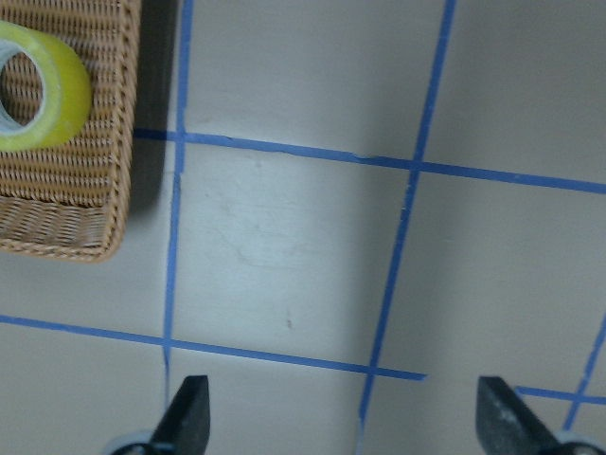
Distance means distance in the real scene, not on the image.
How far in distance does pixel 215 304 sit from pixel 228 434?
176mm

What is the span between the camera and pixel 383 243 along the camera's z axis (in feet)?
1.534

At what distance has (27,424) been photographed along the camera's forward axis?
0.555 metres

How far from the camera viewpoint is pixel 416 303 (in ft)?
1.593

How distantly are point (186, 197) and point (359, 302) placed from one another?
220 mm

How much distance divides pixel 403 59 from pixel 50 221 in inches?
15.02

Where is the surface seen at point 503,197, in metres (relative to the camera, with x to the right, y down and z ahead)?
(0.202, -0.032, 0.449)

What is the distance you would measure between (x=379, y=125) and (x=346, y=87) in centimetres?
4.9

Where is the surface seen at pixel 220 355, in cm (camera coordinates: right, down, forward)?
(-10.0, 14.8, 51.5)

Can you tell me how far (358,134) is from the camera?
17.22 inches

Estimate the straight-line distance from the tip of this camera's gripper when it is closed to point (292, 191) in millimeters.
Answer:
313

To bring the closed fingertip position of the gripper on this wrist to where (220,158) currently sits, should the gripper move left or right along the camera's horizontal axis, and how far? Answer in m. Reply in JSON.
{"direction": "left", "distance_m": 0.100}

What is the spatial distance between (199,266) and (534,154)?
1.202ft

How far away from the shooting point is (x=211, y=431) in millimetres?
545

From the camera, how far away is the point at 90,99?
1.387ft

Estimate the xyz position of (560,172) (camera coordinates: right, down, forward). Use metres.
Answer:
(0.255, -0.057, 0.438)

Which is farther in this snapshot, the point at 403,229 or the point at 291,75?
the point at 403,229

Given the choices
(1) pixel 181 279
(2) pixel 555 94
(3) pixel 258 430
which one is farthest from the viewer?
(3) pixel 258 430

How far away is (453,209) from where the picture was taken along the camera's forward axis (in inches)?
17.88

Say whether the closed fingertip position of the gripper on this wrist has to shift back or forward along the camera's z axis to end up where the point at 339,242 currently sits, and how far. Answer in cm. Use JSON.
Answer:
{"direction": "forward", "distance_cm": 30.9}

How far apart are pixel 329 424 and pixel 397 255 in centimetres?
22.9

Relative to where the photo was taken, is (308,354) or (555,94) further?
(308,354)

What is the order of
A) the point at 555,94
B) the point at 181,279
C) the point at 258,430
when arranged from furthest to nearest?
the point at 258,430, the point at 181,279, the point at 555,94

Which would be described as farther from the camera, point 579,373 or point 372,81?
point 579,373

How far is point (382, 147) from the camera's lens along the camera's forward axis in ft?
1.444

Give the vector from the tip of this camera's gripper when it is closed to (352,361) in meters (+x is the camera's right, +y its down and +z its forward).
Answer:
(0.042, 0.096, 0.348)

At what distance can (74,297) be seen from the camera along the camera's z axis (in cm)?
50.2
